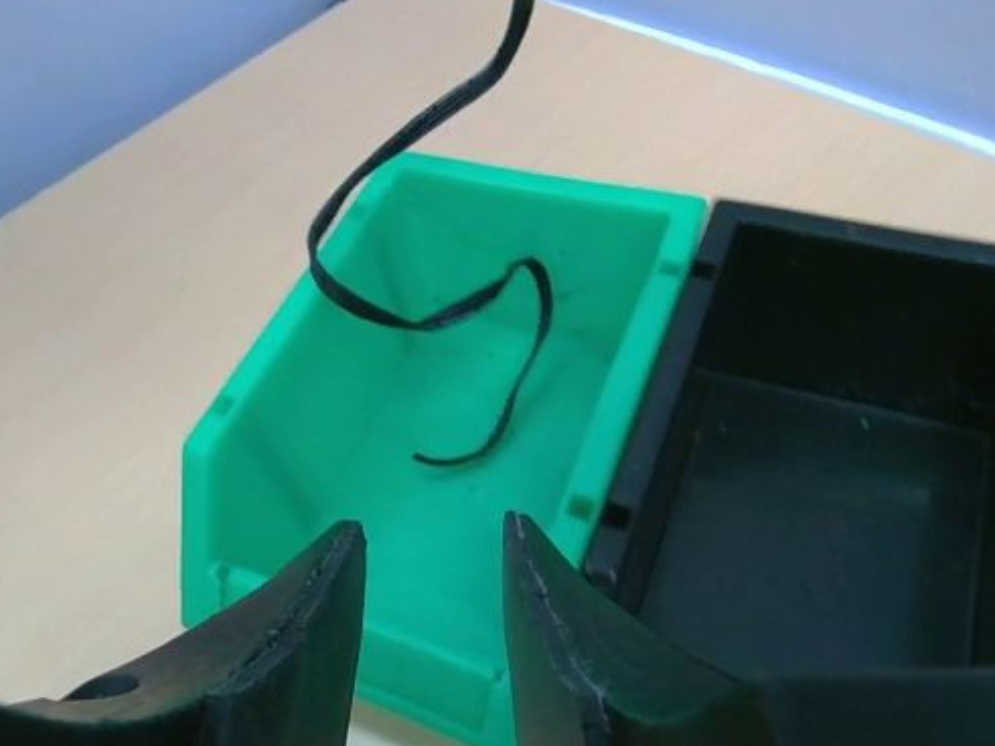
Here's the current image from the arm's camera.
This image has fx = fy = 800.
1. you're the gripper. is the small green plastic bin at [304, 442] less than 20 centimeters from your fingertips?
yes
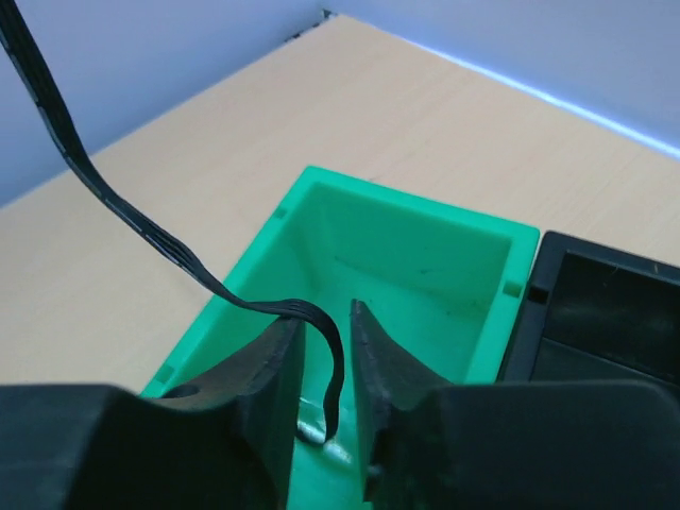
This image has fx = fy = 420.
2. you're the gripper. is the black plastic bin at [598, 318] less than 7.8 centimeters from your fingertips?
no
